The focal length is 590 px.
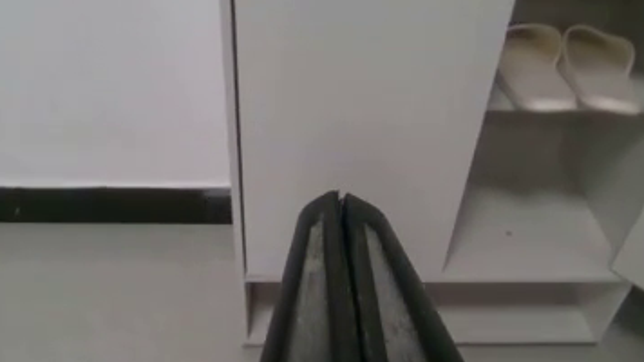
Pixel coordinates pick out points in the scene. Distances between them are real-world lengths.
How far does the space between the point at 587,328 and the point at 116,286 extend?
0.666 metres

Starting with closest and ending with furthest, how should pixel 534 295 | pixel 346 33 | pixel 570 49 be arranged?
pixel 346 33, pixel 570 49, pixel 534 295

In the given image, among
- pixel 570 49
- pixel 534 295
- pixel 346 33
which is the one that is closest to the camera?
pixel 346 33

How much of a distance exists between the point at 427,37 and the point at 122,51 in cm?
44.6

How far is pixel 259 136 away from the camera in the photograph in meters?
0.562

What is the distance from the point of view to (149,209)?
934 mm

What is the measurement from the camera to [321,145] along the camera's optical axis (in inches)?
22.72

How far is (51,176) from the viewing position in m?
0.895

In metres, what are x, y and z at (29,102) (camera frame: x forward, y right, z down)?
(0.823, -0.409, -0.110)

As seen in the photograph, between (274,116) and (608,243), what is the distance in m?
0.492

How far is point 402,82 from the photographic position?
54.6 centimetres

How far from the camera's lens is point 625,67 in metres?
0.688

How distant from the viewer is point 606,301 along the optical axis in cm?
77.5

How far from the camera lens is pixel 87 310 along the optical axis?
0.808 m

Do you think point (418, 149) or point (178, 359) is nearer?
point (418, 149)

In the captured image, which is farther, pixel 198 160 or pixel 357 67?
pixel 198 160

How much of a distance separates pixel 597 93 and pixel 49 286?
2.461ft

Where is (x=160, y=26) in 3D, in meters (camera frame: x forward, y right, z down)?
(0.775, -0.209, -0.197)

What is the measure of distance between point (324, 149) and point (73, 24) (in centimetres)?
40.7

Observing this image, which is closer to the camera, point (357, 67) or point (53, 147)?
point (357, 67)

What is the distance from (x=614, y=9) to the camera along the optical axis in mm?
792

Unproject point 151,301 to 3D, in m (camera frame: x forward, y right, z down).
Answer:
(0.827, -0.245, 0.172)

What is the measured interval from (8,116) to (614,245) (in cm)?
83.7
